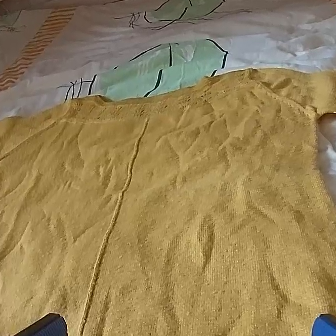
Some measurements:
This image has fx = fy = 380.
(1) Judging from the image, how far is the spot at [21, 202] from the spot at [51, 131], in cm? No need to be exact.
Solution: 18 centimetres
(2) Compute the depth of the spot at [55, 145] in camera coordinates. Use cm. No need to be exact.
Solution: 48 centimetres
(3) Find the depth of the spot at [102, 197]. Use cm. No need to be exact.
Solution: 33 centimetres
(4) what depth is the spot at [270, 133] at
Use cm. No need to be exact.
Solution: 39 centimetres
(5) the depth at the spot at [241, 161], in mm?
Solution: 345 millimetres
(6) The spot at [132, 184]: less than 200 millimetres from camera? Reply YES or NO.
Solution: NO
